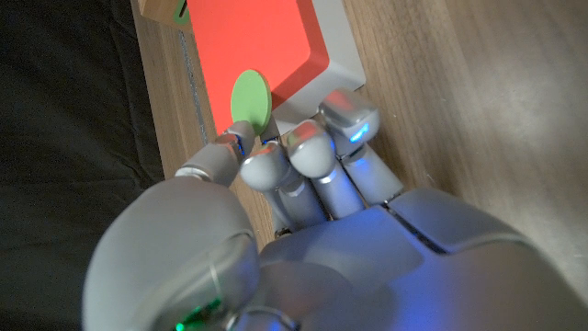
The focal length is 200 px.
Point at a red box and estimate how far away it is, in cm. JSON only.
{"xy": [266, 41], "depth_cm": 15.0}
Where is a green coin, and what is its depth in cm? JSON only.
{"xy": [250, 97], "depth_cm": 16.1}
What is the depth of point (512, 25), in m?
0.127
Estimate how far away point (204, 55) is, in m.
0.206
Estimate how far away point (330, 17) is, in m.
0.163
